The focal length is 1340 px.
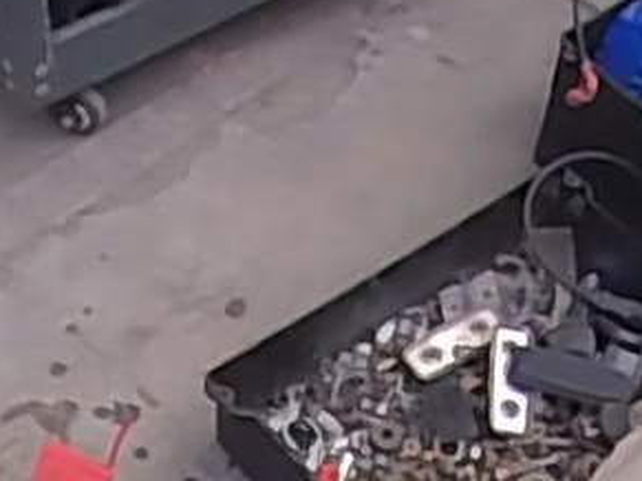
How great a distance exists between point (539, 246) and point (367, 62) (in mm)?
267

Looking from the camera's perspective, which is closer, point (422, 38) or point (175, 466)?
point (175, 466)

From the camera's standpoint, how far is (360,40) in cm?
119.8

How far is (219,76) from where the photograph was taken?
116.2 cm

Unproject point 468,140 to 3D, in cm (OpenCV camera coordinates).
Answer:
(12.4, -8.4, 113.4)

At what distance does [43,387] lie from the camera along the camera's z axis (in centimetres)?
96.0

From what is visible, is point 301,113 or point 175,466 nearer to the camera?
point 175,466

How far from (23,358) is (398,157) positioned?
1.179 feet

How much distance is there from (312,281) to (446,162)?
0.567 ft

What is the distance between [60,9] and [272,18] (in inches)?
9.50

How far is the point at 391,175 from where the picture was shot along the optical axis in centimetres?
111.8

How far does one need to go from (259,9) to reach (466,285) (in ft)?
1.12

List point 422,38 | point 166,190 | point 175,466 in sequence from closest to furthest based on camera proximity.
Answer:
point 175,466 < point 166,190 < point 422,38

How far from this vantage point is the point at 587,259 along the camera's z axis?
39.58 inches

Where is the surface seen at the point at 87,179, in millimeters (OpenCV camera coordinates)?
(-189, -49, 1081)

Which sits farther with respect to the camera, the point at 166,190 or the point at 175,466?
the point at 166,190

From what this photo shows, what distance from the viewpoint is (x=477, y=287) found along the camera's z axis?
3.264ft

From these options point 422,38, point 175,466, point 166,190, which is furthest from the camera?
point 422,38

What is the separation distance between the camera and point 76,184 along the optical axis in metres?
1.08

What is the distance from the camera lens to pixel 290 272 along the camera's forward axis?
1.04 metres

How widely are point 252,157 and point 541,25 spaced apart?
298 mm

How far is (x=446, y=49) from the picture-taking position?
3.908ft

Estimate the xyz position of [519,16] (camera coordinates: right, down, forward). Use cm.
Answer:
(17.9, -20.2, 122.3)
